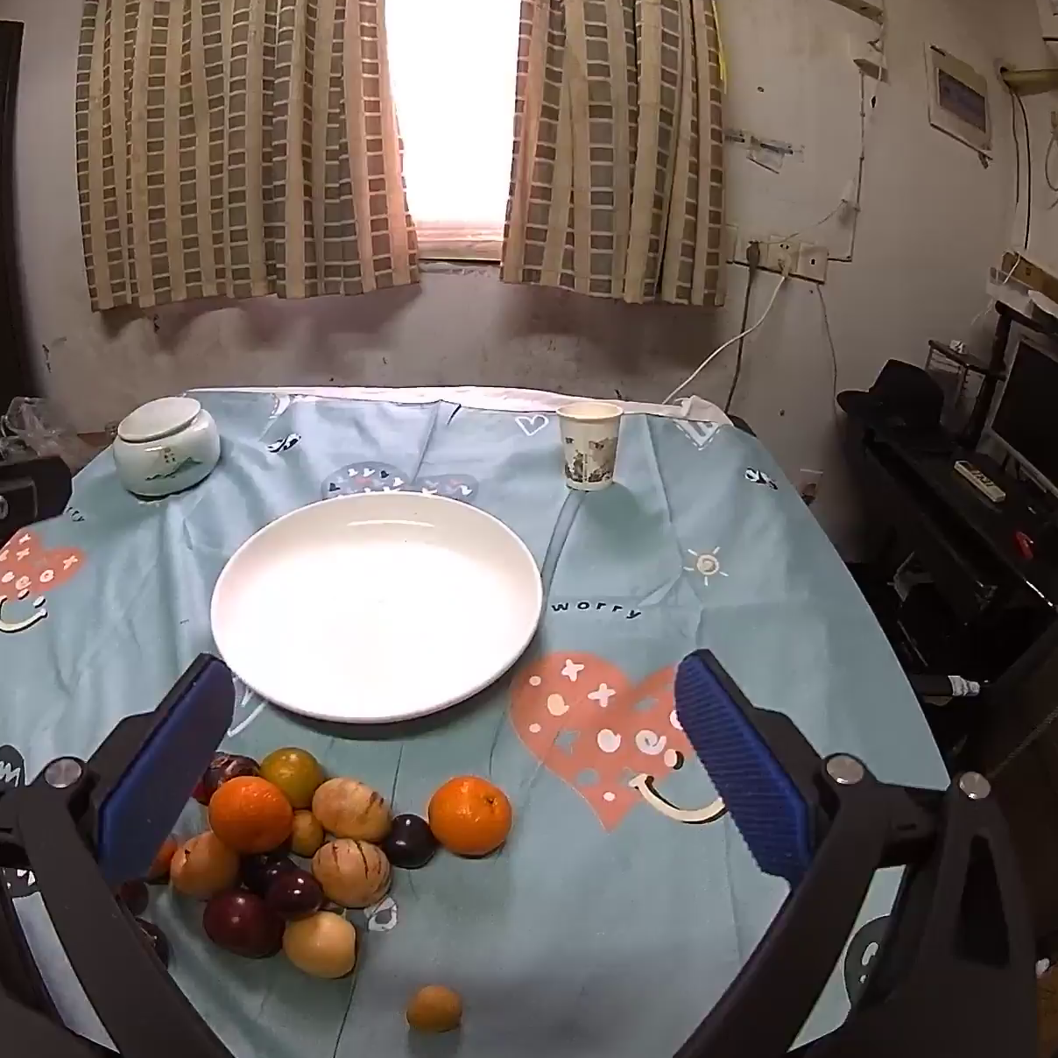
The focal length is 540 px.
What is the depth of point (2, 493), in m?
0.096
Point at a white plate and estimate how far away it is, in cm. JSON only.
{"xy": [363, 606], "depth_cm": 42.3}
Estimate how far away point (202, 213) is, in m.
1.041
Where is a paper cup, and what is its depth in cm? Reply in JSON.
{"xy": [586, 424], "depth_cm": 53.2}
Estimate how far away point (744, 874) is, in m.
0.225
